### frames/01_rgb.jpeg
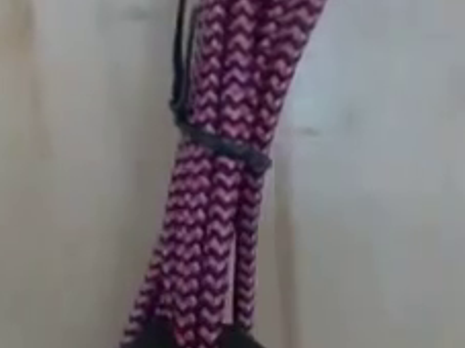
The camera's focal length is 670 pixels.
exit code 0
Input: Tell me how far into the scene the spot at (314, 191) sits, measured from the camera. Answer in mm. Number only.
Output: 125
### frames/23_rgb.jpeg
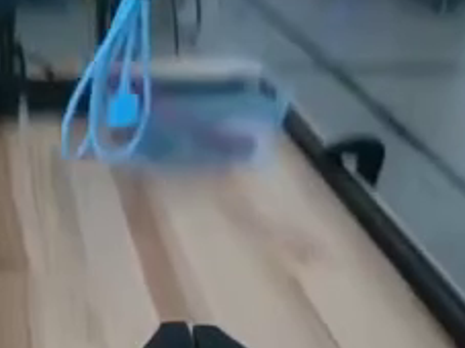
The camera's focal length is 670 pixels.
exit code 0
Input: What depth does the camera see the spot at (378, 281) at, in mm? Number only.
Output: 593
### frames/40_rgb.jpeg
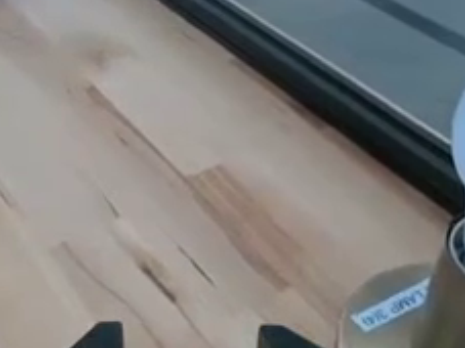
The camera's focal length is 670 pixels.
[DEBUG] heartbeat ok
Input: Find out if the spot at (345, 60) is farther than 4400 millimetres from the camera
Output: nope
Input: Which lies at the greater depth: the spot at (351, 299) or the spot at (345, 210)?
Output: spot at (345, 210)
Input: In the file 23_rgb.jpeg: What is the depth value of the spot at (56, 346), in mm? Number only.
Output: 456
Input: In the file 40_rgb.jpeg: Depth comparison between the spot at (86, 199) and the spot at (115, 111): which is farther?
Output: spot at (115, 111)
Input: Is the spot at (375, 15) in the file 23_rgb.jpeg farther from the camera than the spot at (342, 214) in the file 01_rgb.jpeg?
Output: yep
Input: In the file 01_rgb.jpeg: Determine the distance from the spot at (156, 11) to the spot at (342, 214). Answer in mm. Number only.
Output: 50
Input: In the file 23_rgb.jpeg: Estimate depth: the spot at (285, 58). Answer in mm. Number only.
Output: 3678
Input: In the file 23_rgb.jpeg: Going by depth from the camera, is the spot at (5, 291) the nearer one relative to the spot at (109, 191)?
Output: yep
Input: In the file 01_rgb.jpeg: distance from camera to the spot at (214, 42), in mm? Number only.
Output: 111
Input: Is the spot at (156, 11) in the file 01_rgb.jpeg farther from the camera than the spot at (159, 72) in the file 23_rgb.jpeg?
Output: nope
